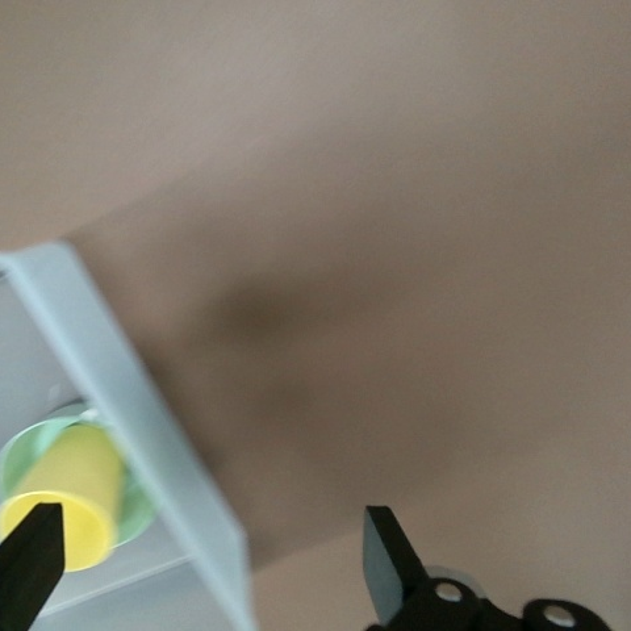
The gap from the gripper tips to the pale yellow cup is around 7.0 in.
